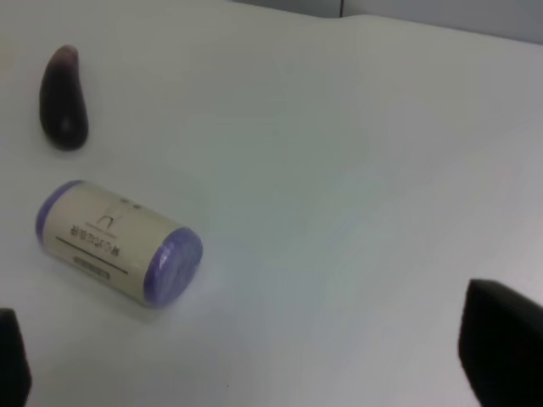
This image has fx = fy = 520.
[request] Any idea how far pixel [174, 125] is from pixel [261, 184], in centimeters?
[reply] 12
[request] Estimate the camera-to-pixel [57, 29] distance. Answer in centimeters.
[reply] 61
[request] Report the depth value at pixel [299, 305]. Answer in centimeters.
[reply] 41
